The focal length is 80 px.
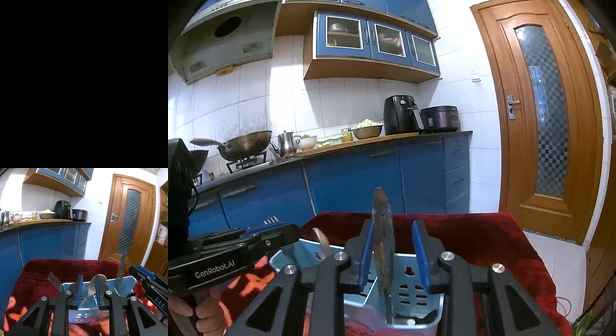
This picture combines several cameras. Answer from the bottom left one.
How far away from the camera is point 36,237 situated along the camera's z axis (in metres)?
0.522

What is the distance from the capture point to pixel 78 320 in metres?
0.132

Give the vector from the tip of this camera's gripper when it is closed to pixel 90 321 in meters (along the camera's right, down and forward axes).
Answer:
(0.005, 0.139, 0.022)

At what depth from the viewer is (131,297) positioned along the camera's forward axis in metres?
0.060

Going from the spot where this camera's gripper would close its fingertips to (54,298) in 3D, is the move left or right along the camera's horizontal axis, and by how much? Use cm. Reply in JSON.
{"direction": "left", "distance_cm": 4.1}

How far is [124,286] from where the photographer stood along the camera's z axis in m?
0.204

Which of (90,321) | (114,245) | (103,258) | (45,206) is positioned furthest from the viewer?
(103,258)

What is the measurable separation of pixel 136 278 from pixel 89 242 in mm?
1460

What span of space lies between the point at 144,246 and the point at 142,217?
521 millimetres

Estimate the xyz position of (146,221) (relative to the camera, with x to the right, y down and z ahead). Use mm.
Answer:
(1063, -560, 1003)

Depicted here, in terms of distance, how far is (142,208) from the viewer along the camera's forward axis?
955 millimetres

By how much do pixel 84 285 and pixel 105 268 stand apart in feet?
0.906

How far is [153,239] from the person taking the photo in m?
0.968

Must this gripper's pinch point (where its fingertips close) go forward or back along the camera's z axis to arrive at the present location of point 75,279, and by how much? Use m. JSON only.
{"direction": "forward", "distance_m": 0.183}

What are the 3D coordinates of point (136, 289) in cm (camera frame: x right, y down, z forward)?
(23.2, 16.7, 27.0)

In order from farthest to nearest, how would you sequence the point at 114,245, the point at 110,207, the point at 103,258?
the point at 103,258, the point at 114,245, the point at 110,207

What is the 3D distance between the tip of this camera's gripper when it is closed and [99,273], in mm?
258

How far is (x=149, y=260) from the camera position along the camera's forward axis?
1.001 metres

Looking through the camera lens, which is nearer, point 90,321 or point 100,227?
point 90,321

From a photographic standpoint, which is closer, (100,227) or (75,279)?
(75,279)

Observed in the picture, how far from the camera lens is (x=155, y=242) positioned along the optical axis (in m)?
0.893

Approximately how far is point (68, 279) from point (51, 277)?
19.4cm

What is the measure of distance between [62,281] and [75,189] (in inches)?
51.75

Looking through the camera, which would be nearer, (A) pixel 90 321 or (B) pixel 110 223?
(A) pixel 90 321

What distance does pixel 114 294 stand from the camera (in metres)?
0.069

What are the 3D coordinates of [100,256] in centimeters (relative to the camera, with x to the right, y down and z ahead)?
(32.0, 7.7, 155.9)

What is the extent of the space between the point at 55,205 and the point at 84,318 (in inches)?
48.16
